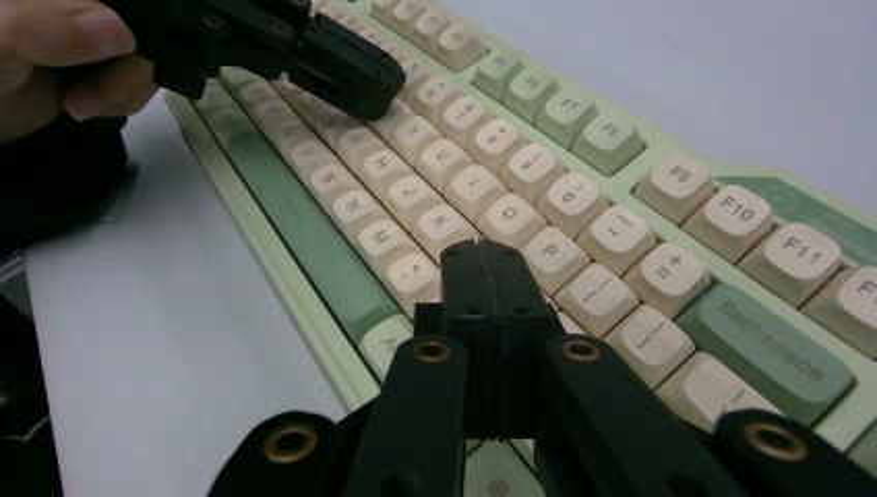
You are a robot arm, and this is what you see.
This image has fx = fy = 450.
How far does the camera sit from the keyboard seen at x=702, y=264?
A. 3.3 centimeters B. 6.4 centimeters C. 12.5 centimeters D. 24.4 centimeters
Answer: C
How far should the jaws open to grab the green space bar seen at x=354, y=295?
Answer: 1.7 centimeters
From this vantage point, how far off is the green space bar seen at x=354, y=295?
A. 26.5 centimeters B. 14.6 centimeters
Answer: B
